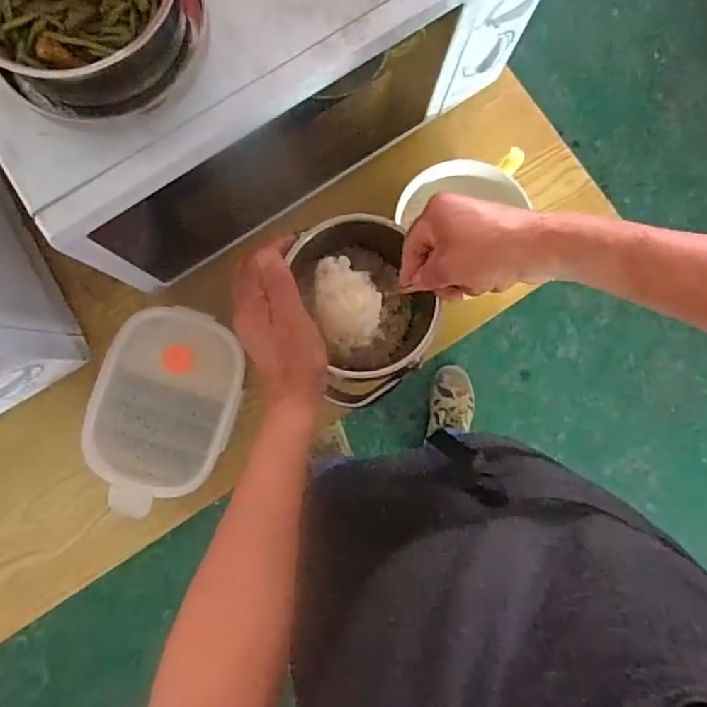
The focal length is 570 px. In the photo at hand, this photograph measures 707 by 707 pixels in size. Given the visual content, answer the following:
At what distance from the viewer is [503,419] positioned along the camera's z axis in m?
1.54

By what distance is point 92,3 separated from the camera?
33.5cm

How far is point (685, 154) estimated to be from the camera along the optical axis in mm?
1591

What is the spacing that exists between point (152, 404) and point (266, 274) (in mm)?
233

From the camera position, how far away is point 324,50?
40.3cm

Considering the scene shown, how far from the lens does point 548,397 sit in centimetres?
155.3

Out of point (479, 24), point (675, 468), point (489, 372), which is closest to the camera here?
point (479, 24)

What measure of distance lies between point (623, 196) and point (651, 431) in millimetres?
652

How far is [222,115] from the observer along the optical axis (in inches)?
16.08

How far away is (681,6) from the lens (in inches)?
62.07

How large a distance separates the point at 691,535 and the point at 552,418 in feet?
1.85

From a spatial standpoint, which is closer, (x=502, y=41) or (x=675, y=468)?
(x=502, y=41)

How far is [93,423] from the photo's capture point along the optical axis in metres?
0.60

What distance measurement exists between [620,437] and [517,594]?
1.45 m

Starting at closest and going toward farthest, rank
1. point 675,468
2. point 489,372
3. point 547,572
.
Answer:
point 547,572 < point 489,372 < point 675,468

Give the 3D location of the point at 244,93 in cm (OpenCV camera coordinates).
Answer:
(-8.4, -19.9, 40.5)

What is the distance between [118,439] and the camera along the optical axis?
60.2 centimetres

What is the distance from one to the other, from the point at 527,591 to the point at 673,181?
5.387 ft

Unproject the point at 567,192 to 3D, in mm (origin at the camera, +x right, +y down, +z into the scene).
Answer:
(274, -211, 725)

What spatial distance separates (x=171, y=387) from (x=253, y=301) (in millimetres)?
197

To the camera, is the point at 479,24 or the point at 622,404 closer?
the point at 479,24

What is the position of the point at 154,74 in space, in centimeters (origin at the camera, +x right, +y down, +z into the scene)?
(-14.2, -19.9, 37.2)

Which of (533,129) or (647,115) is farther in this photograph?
(647,115)
